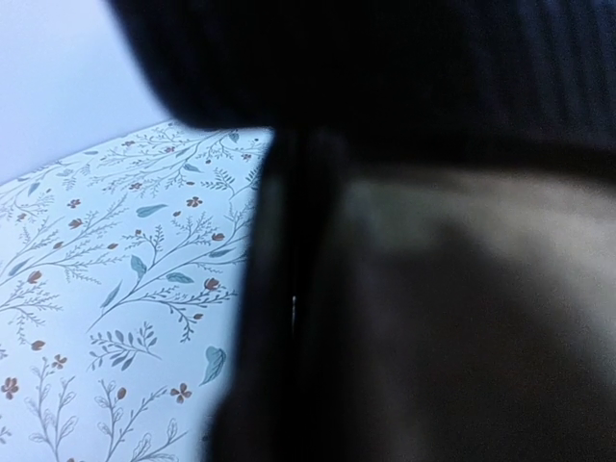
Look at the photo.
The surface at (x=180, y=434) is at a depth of 14.8 cm.
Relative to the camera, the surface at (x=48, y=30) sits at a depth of 27.4 cm.
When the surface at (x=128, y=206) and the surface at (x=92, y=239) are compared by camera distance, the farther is the surface at (x=128, y=206).
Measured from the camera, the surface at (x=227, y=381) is 17.9 cm away.
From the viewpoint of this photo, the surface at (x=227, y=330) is 20.7 cm away.
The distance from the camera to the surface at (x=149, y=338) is 19.4 cm.
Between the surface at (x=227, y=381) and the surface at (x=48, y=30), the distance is 44.9 cm.
